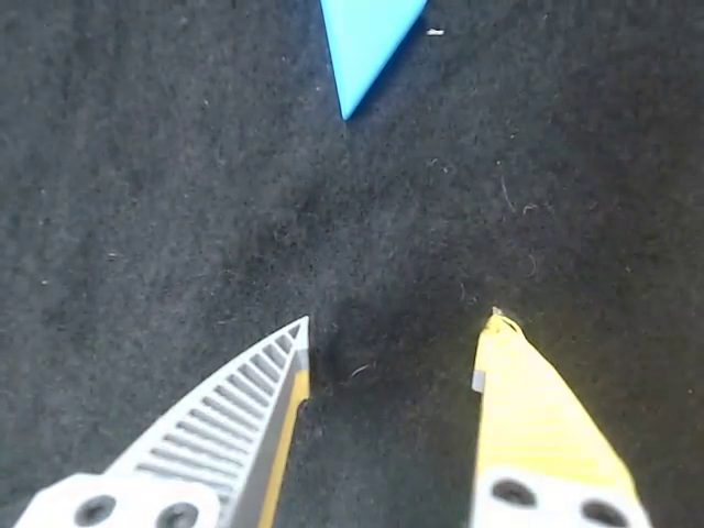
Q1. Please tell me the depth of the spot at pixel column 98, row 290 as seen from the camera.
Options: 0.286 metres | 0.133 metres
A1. 0.133 metres

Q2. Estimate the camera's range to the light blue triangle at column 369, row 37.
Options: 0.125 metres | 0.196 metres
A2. 0.125 metres

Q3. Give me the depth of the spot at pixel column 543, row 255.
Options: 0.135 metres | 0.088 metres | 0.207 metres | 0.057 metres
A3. 0.135 metres

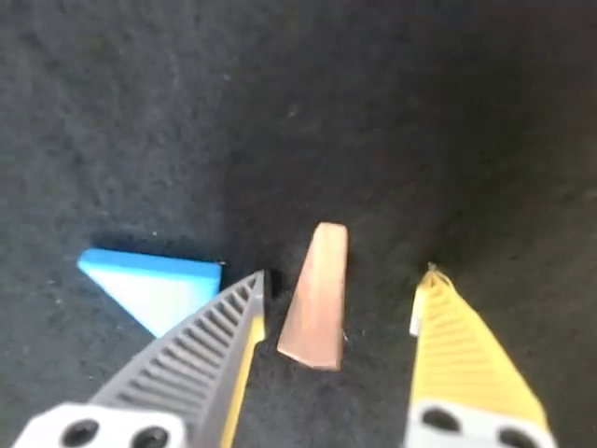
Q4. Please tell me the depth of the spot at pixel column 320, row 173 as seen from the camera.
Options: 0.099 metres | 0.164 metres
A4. 0.099 metres

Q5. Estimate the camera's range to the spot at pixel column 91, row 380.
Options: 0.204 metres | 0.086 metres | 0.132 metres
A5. 0.132 metres

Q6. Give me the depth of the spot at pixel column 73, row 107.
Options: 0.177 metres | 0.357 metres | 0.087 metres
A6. 0.087 metres

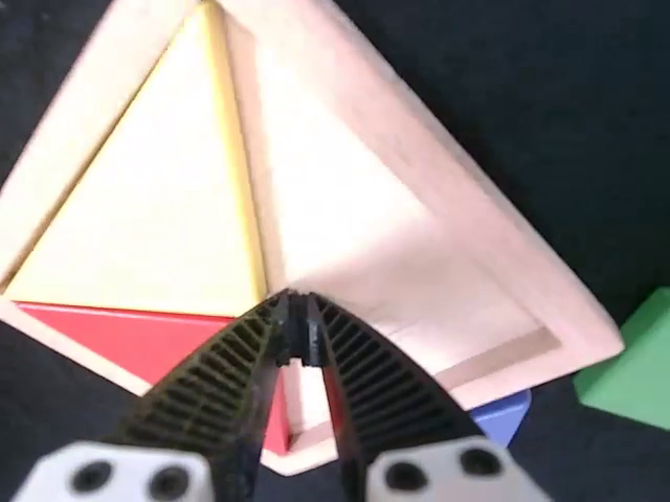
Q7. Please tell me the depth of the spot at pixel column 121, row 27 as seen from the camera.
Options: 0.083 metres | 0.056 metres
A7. 0.083 metres

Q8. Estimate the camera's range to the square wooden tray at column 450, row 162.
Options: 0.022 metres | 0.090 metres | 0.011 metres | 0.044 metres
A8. 0.090 metres

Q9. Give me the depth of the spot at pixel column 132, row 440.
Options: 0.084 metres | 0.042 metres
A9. 0.084 metres

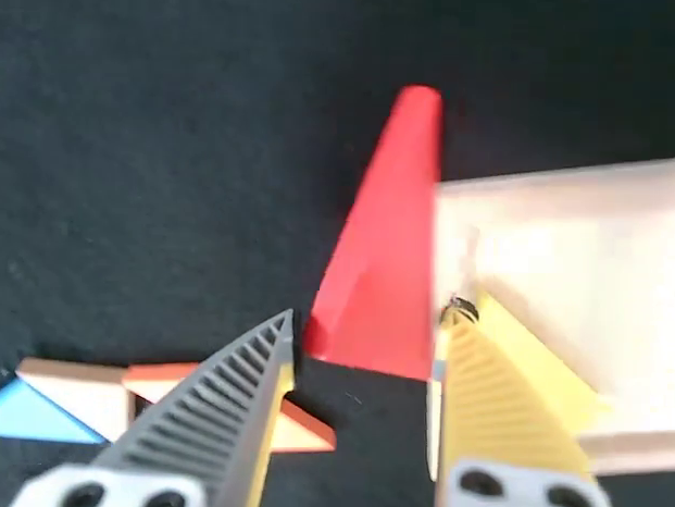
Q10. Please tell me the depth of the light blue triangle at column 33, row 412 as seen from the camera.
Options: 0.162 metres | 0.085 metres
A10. 0.162 metres

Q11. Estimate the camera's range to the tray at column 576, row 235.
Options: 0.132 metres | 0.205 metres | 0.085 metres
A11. 0.132 metres

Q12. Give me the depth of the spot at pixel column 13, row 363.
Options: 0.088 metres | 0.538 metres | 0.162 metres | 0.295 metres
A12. 0.162 metres

